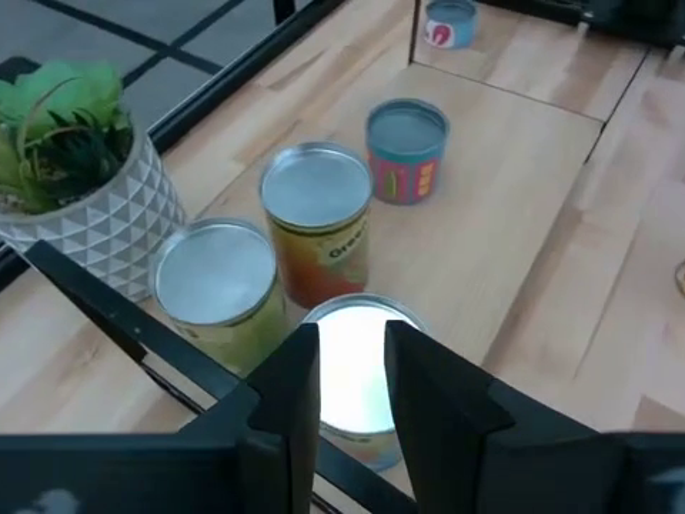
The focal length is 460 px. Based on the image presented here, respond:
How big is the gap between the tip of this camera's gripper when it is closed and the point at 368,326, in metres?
0.12

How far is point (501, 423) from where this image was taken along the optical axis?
62 millimetres

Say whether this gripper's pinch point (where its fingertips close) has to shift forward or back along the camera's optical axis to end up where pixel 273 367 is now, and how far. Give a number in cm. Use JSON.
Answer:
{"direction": "back", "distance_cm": 3.1}

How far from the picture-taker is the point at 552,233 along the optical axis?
43.0 centimetres

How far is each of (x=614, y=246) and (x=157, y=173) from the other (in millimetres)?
391

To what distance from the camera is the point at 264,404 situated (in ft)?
0.21

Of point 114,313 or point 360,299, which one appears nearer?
point 114,313

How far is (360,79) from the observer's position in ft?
1.85

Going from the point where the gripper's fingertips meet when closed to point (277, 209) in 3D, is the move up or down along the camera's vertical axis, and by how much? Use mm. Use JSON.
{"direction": "up", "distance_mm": 48}

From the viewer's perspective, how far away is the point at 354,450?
8.39 inches

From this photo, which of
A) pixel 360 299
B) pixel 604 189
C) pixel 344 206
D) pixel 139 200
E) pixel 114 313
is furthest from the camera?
pixel 604 189

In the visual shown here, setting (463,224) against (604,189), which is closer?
(463,224)

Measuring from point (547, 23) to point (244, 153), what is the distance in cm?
43.7

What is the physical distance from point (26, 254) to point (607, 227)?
1.469ft

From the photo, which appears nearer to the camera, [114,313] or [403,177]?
[114,313]

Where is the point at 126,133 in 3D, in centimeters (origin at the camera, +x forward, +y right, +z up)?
(31.9, -15.4, 8.8)

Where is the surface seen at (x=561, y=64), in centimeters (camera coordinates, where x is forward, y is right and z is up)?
(56.9, 25.9, 22.8)

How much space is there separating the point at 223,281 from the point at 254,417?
18.7 cm

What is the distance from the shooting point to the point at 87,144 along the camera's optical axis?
0.29 metres

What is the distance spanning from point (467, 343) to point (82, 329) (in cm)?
31.4

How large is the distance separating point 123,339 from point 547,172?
1.196ft

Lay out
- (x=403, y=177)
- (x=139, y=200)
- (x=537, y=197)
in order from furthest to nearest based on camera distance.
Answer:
(x=537, y=197) → (x=403, y=177) → (x=139, y=200)

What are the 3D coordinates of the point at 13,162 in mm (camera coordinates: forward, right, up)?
(273, -206, 60)

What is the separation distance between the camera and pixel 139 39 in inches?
87.96

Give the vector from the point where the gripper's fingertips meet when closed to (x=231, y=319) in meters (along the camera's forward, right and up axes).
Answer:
(0.117, -0.057, -0.011)

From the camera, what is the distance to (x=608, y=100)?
1.744ft

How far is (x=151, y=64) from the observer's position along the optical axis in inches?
82.63
